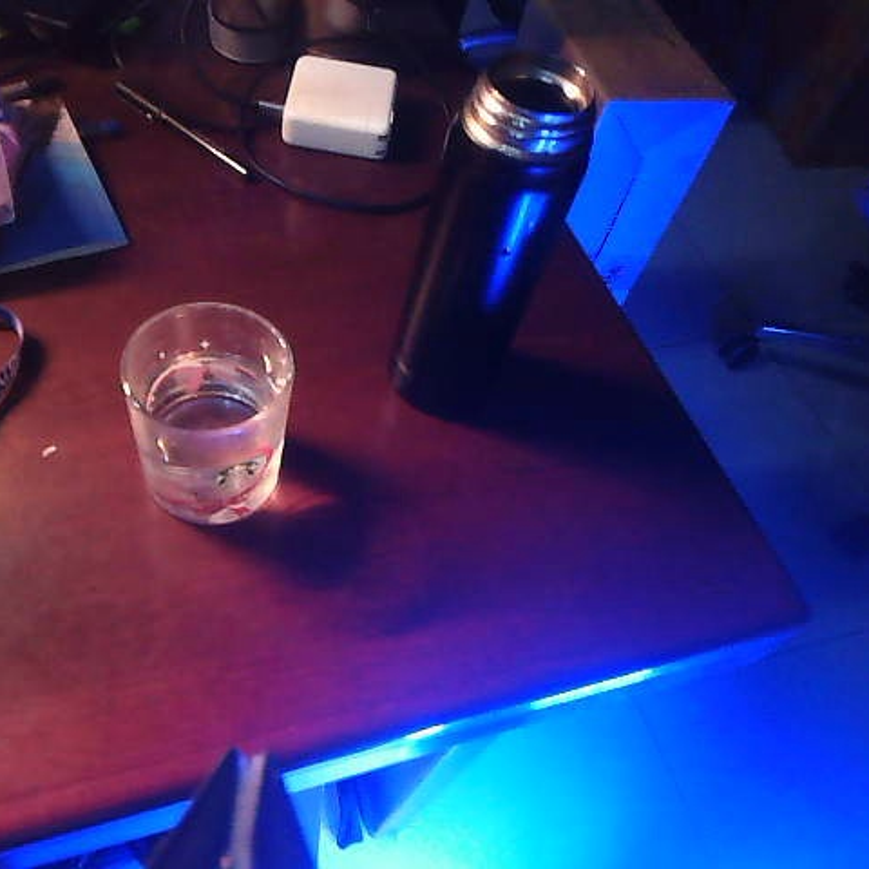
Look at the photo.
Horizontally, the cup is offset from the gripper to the left.
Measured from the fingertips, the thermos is 32.2 centimeters away.
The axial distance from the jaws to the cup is 31.7 centimeters.
